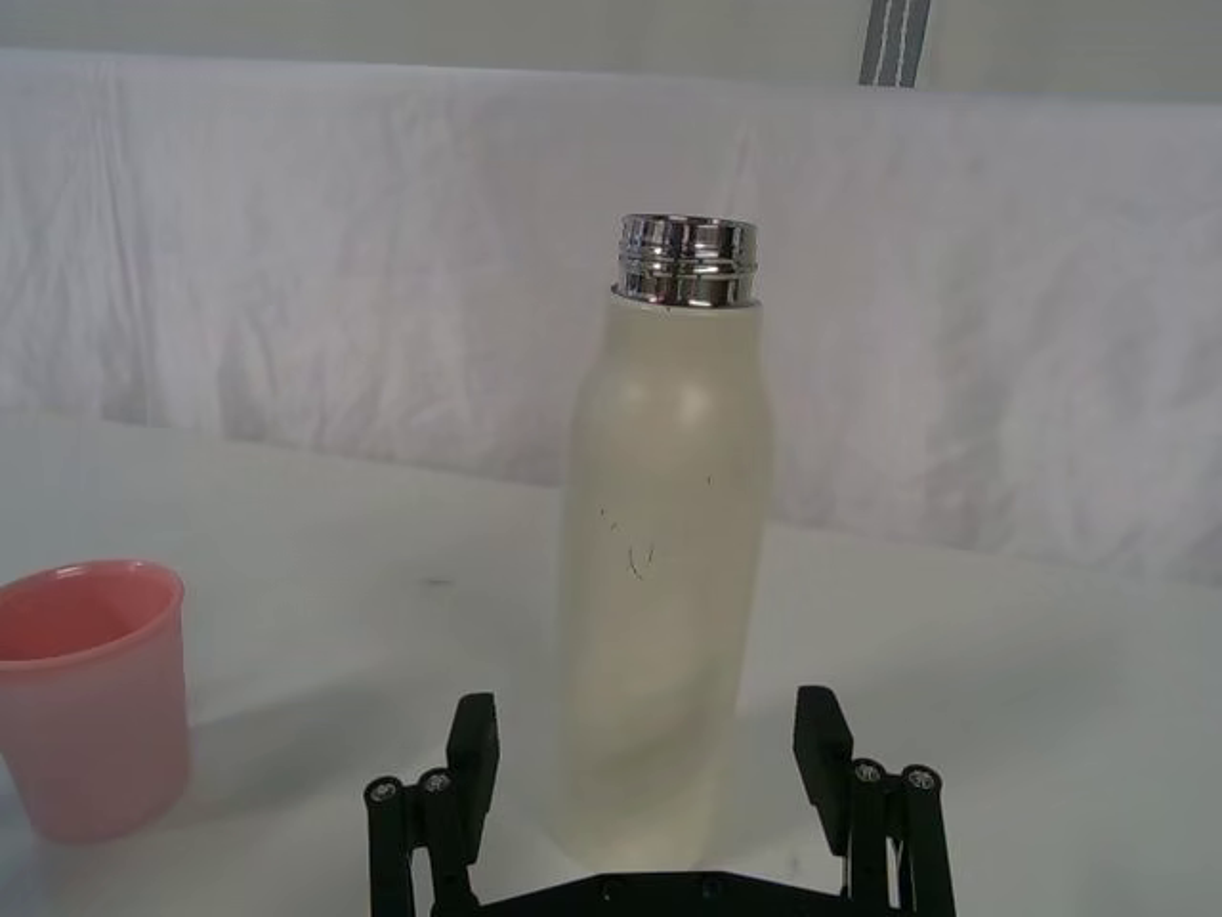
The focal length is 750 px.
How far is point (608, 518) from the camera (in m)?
0.22
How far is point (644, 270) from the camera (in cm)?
21.1
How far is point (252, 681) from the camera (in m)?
0.36
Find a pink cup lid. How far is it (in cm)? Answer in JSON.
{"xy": [84, 692], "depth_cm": 24.6}
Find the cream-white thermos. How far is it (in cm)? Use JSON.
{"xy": [659, 572], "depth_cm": 21.8}
